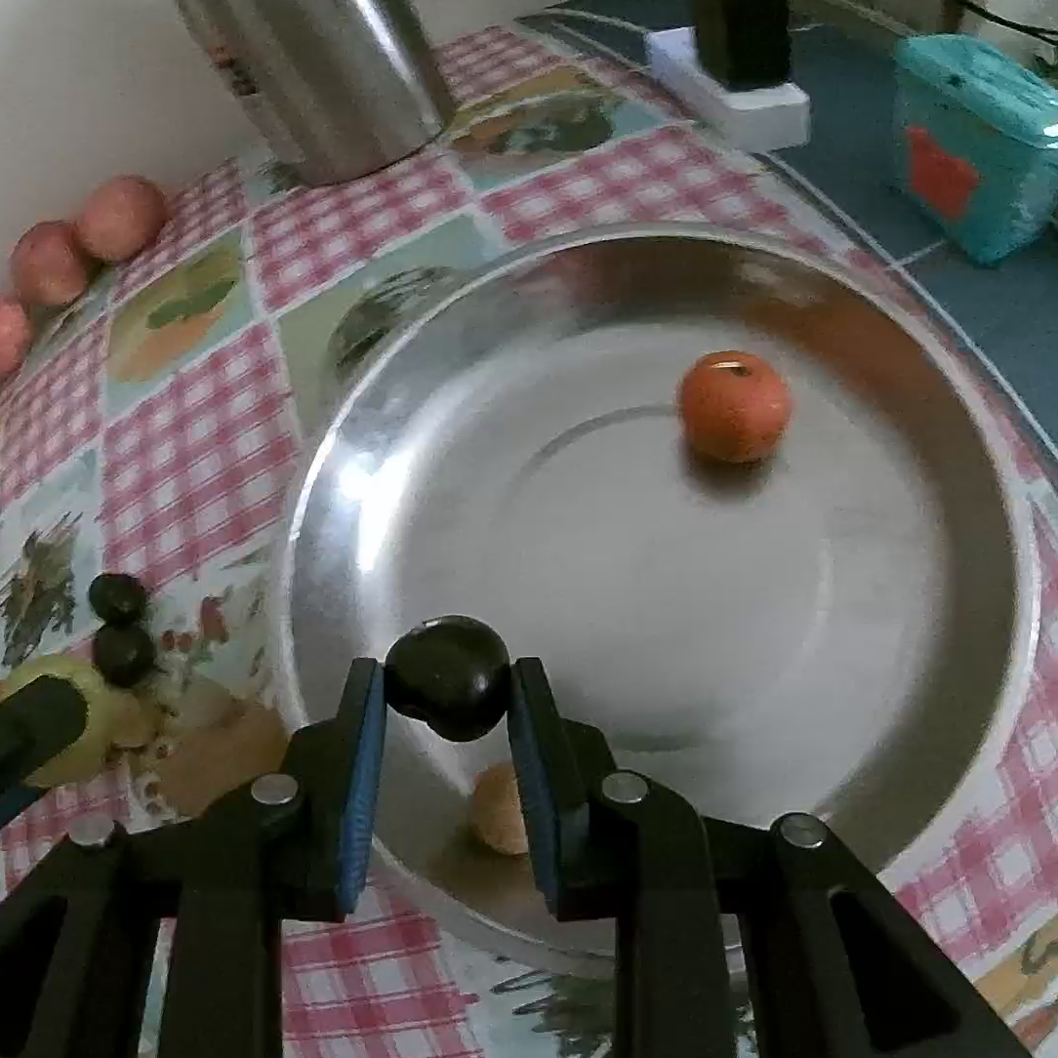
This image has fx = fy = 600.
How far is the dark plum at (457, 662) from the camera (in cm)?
12.3
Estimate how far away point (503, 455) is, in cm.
21.4
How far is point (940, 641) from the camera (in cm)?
12.8
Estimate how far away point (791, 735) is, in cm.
14.4
